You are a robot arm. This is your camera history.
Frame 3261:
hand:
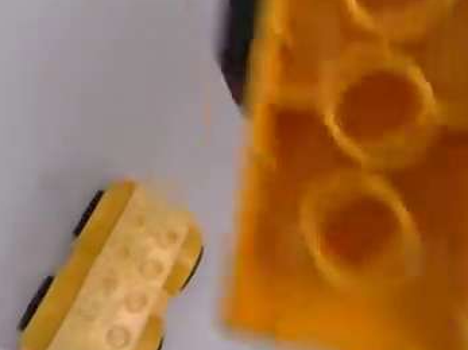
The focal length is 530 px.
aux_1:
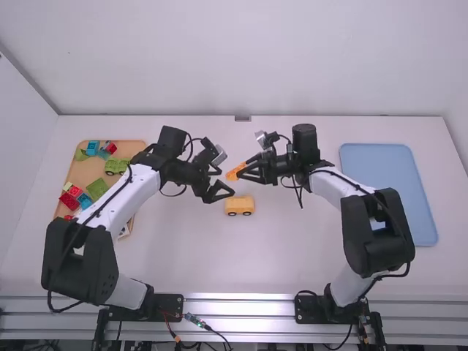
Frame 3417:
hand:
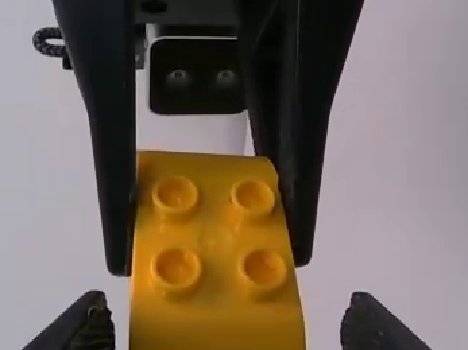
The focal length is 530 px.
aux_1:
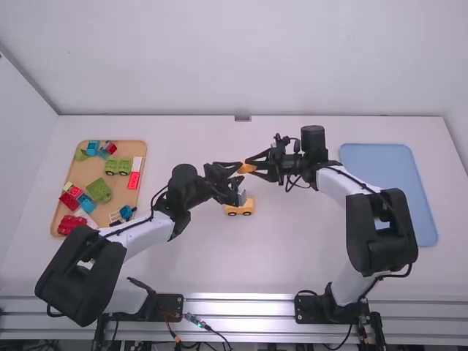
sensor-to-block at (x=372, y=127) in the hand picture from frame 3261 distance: 0.07 metres
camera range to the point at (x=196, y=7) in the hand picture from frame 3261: 0.35 metres
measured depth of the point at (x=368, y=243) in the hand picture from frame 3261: 0.07 metres
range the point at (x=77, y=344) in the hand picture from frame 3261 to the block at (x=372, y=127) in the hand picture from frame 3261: 0.19 metres
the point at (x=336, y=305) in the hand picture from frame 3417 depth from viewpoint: 0.38 metres
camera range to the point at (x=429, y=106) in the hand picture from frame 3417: 0.35 metres
